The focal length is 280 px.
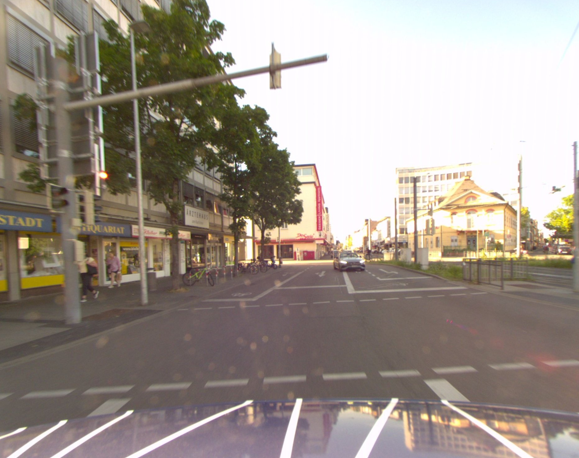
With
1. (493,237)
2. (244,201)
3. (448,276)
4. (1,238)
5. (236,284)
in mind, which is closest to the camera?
(1,238)

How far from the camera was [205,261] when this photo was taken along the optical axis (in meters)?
23.6

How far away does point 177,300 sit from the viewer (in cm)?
1035

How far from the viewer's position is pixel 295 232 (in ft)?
156

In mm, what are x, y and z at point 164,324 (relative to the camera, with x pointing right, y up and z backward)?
(-3126, -2412, -7044)

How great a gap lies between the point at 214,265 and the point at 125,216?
1116 centimetres

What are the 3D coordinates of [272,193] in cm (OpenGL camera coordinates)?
(-140, 301, -2522)

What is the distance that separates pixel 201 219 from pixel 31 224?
10.9m

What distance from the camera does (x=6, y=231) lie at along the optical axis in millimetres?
8405

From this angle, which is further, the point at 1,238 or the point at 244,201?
the point at 244,201

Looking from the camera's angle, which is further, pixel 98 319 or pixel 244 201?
pixel 244 201

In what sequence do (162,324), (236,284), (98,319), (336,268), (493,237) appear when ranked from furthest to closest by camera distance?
(493,237) > (336,268) > (236,284) > (98,319) > (162,324)

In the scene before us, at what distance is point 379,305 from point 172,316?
5896 millimetres

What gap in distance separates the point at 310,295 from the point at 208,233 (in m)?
12.9

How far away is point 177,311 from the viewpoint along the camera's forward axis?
8.64 meters

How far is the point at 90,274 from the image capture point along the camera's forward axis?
31.1ft

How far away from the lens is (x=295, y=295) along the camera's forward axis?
996 centimetres

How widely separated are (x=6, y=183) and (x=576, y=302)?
56.6 feet

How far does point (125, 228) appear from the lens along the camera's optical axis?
42.6ft

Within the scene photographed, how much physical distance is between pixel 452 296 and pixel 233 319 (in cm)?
650

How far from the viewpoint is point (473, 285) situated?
9833mm

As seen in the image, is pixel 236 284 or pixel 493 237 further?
pixel 493 237

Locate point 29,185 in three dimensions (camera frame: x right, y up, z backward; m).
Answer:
(-7.89, 1.27, -9.13)
